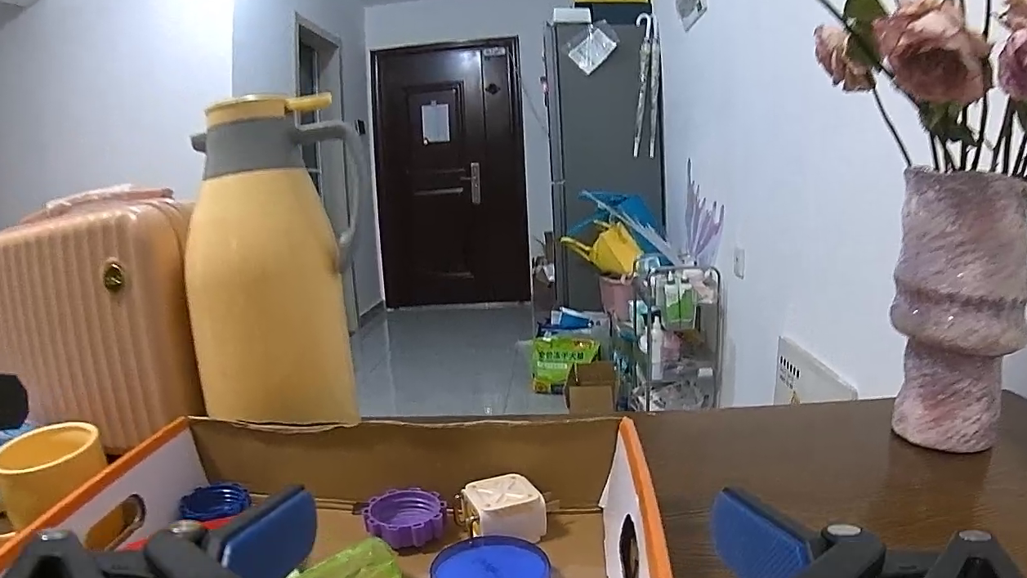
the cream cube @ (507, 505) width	5.0 cm
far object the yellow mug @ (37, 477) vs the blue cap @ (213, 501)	the blue cap
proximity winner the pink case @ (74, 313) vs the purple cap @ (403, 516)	the purple cap
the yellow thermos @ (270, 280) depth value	44.9 cm
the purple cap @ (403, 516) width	5.3 cm
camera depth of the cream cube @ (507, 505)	35.7 cm
